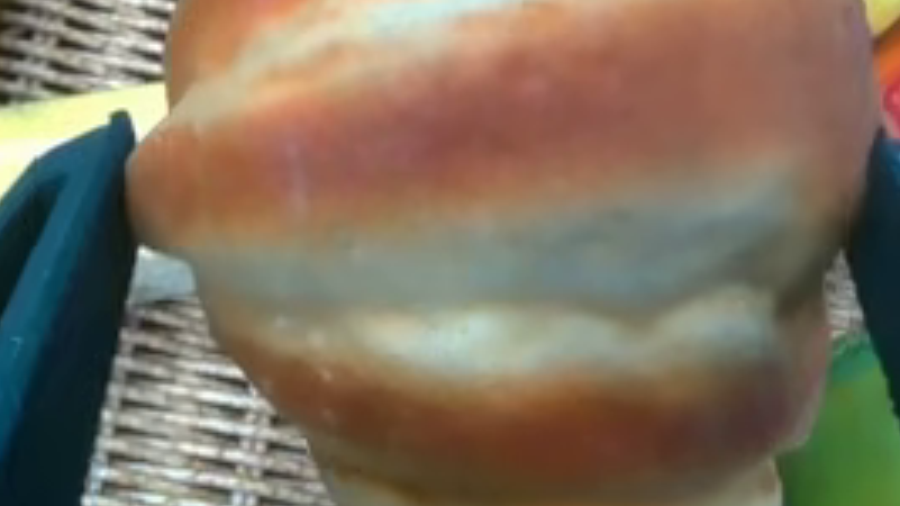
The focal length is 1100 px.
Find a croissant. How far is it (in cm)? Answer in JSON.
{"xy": [507, 254], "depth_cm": 10.1}
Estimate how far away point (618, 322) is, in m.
0.106
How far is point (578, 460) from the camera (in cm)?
10.9
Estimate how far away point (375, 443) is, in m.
0.114
